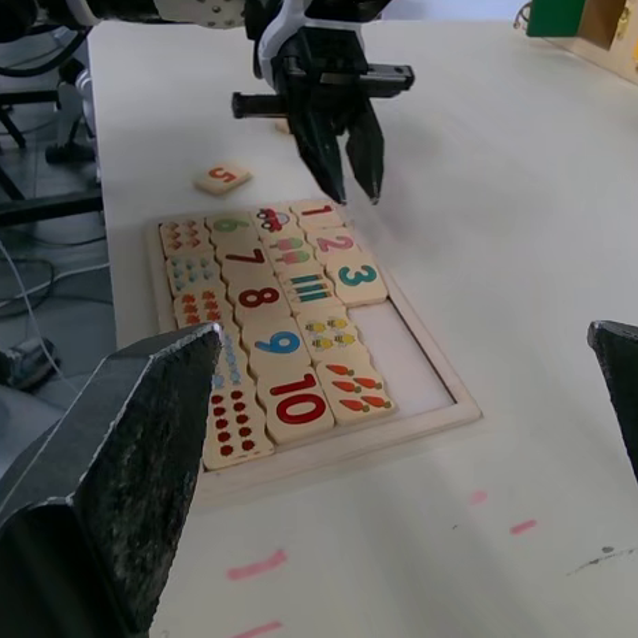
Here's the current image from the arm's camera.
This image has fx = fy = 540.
### For a two-finger grasp, how wide is the tile at (x=292, y=399) (centimeters)? Reply in plain English.
The tile at (x=292, y=399): about 2.6 cm.

